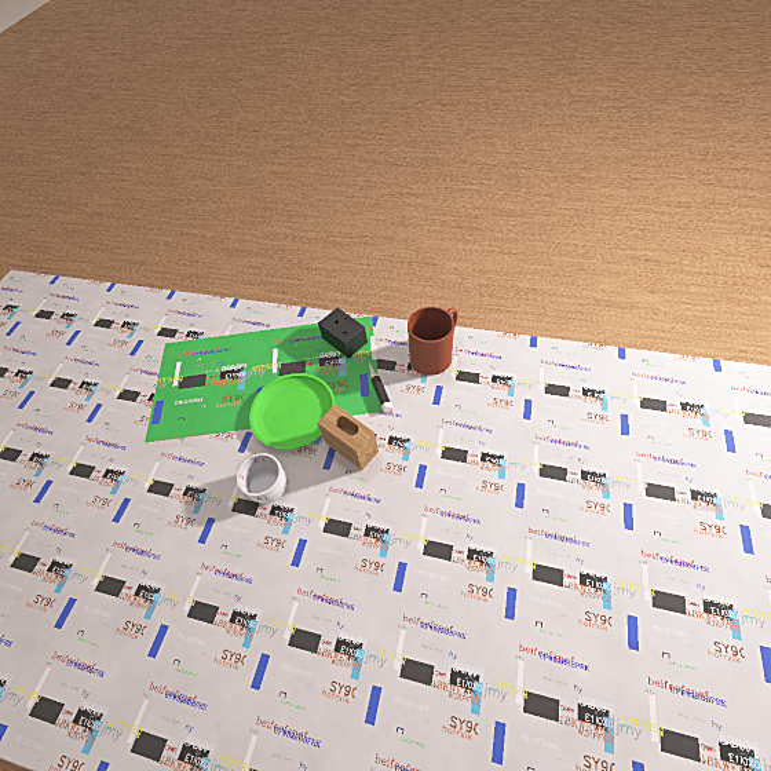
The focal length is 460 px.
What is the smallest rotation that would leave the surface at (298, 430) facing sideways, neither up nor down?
about 90 deg
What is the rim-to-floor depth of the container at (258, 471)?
about 44mm
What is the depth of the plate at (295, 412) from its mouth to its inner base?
about 12mm
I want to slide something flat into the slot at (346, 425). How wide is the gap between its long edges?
about 21mm
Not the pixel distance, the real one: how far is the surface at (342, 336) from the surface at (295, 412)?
about 160mm
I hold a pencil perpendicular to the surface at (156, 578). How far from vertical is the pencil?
about 0 deg
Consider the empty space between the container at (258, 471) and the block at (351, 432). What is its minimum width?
about 80mm
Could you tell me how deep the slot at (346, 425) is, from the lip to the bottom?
about 26mm
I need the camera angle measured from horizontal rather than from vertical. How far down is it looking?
about 57 deg
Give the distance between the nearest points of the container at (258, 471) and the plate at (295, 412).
about 26mm
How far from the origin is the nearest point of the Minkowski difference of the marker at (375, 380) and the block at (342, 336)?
about 41mm
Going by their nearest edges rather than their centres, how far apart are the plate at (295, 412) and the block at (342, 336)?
about 71mm
